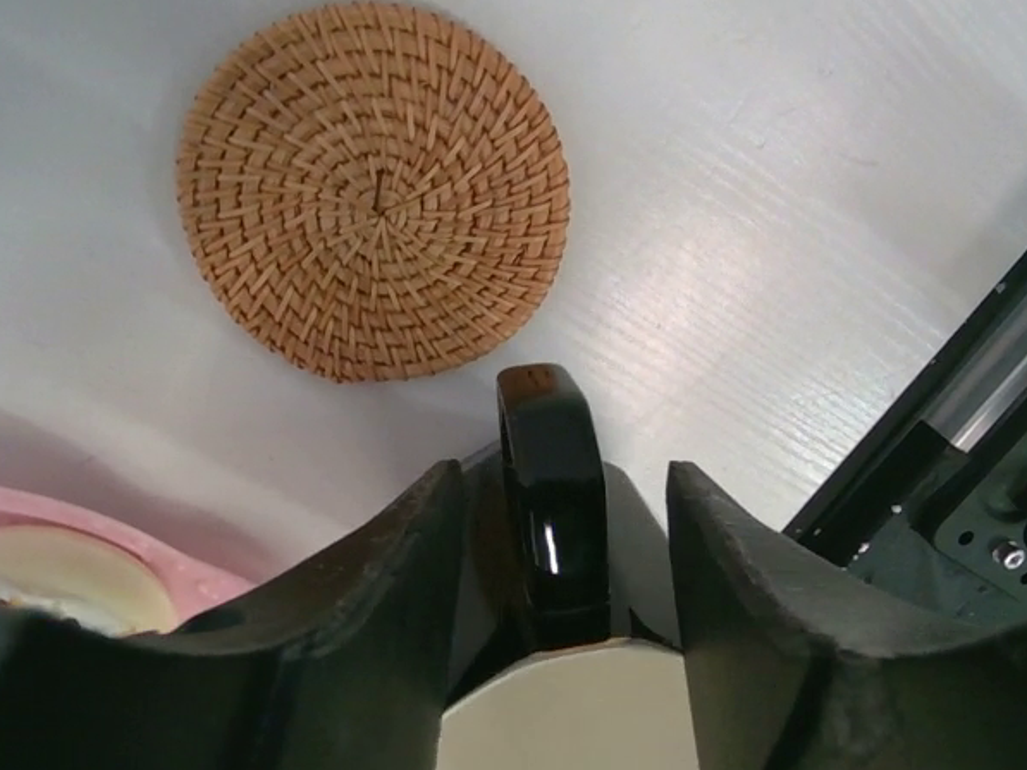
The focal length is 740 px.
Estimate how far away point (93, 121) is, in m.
0.18
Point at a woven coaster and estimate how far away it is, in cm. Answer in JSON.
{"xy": [374, 174], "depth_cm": 19.0}
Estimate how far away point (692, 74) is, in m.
0.20
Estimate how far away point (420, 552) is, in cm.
10.4
